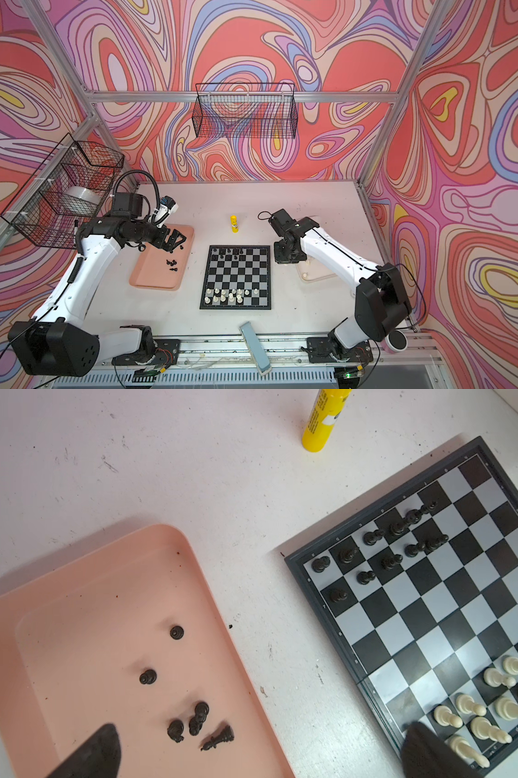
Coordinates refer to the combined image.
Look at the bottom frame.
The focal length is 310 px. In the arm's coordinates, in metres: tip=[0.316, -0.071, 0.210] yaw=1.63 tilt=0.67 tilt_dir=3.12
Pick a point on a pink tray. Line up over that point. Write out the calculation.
Pink tray: at (8, 642)
Where the gripper would land: (242, 673)
Offset right in the picture ≈ -0.209 m
Offset up in the picture ≈ 0.029 m
Picture right, in the arm's axes = (cos(yaw), sin(yaw)) = (cos(1.63), sin(1.63)) = (-0.059, 0.998)
Picture up, in the arm's axes = (-sin(yaw), cos(yaw)) = (-0.998, -0.059)
Move = offset right * picture right + offset up * picture up = -0.209 * (-0.059, 0.998) + 0.029 * (-0.998, -0.059) = (-0.017, -0.210) m
Goal = tip + move = (0.316, -0.071) + (-0.017, -0.210) = (0.299, -0.281) m
Length of the move = sqrt((-0.017)^2 + (-0.210)^2) = 0.211 m
Already lined up (within 0.02 m)? 0.211 >= 0.02, so no
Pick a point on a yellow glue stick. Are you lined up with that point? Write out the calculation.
Yellow glue stick: at (328, 402)
Where the gripper would land: (242, 673)
Offset right in the picture ≈ 0.071 m
Offset up in the picture ≈ 0.212 m
Picture right, in the arm's axes = (cos(yaw), sin(yaw)) = (cos(1.63), sin(1.63)) = (-0.059, 0.998)
Picture up, in the arm's axes = (-sin(yaw), cos(yaw)) = (-0.998, -0.059)
Move = offset right * picture right + offset up * picture up = 0.071 * (-0.059, 0.998) + 0.212 * (-0.998, -0.059) = (-0.216, 0.058) m
Goal = tip + move = (0.316, -0.071) + (-0.216, 0.058) = (0.100, -0.013) m
Length of the move = sqrt((-0.216)^2 + 0.058^2) = 0.224 m
Lined up (within 0.02 m)? 0.224 >= 0.02, so no
